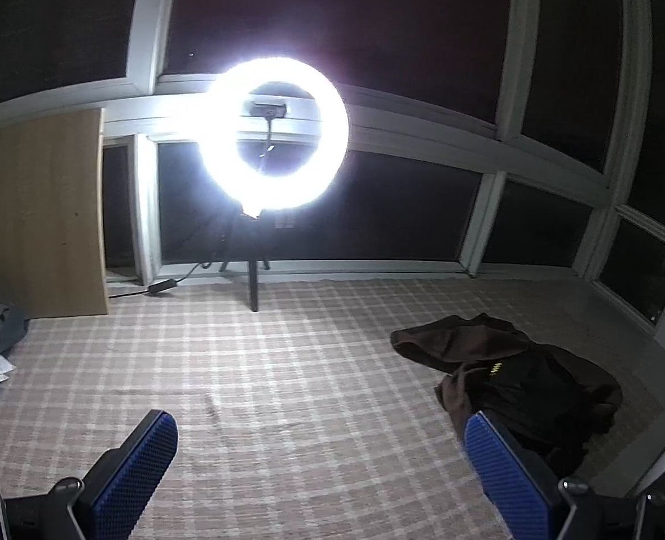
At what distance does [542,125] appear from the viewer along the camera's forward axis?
91.3 centimetres

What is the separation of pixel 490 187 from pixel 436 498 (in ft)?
2.824

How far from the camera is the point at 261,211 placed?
648 millimetres

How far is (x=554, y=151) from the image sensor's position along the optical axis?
93.1cm

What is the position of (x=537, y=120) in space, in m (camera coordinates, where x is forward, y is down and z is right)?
(0.900, -0.499, 0.653)

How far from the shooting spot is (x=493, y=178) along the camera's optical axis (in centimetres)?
92.5

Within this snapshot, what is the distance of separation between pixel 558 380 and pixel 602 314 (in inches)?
33.15

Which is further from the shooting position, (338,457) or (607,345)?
(607,345)

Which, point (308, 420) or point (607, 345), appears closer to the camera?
point (308, 420)

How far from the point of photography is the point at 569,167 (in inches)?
38.78

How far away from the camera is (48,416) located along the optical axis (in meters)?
0.349

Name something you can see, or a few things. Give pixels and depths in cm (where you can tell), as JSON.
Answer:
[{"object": "ring light", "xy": [274, 133]}, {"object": "checked rug", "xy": [262, 443], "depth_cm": 40.9}]

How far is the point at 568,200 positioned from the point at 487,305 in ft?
2.238

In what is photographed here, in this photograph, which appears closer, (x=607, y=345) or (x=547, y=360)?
(x=547, y=360)

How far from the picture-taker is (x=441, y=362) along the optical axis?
2.050ft

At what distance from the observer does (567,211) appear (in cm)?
115.0

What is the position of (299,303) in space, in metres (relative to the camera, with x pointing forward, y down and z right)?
(0.742, 0.072, -0.070)

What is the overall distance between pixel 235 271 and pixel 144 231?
0.810ft
